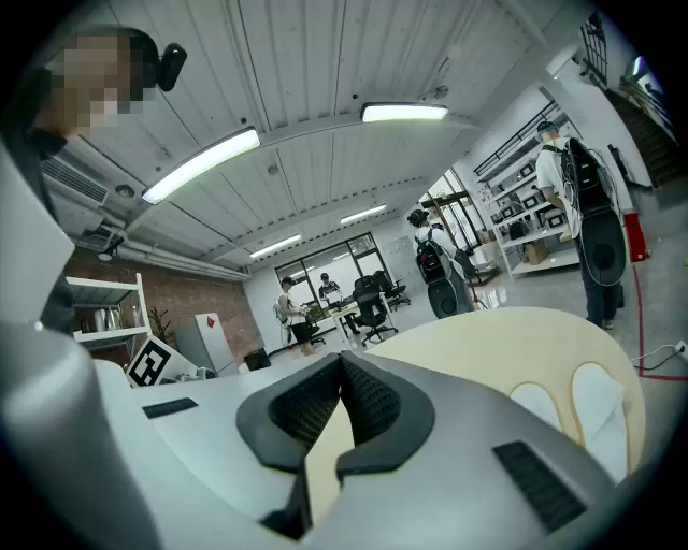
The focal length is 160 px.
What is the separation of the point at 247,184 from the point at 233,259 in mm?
2643

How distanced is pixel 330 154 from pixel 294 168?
56.3 cm

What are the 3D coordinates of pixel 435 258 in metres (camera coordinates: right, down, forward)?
(0.999, -0.125, 1.534)

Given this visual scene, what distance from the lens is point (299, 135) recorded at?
134.4 cm

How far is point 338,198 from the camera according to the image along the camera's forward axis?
3.35 m

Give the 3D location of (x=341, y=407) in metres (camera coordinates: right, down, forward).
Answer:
(0.008, 0.450, 0.440)

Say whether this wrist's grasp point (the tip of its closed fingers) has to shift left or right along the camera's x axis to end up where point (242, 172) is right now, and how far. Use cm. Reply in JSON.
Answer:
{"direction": "left", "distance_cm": 120.5}

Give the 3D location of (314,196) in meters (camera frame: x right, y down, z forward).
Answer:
(-0.470, -1.424, 2.940)

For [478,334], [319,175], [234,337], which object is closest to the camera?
[478,334]

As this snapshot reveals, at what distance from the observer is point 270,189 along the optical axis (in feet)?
7.38

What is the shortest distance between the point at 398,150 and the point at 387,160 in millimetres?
269

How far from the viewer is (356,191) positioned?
3.38 m

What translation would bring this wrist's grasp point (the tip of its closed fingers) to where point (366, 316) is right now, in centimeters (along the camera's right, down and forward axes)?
(45.2, 70.7, 250.5)

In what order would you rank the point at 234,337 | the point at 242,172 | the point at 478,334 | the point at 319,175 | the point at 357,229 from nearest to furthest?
the point at 478,334, the point at 242,172, the point at 319,175, the point at 234,337, the point at 357,229

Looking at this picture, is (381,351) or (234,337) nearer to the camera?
(381,351)

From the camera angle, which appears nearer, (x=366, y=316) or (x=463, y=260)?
(x=463, y=260)

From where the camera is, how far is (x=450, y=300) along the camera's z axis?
1.48 metres

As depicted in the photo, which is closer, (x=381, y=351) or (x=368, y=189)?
(x=381, y=351)

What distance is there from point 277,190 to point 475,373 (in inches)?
113.93

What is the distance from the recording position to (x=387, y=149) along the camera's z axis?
2.33 meters

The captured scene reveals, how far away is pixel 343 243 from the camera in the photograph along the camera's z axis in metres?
5.16

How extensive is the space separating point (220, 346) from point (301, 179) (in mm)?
2892

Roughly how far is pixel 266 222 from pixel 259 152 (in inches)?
75.19

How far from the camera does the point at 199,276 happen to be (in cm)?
289.0

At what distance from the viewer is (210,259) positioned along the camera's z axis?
3012mm

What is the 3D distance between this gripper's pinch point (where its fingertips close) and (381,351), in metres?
0.75

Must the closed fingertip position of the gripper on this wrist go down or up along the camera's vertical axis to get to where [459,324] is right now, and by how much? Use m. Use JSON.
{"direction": "down", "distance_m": 0.192}
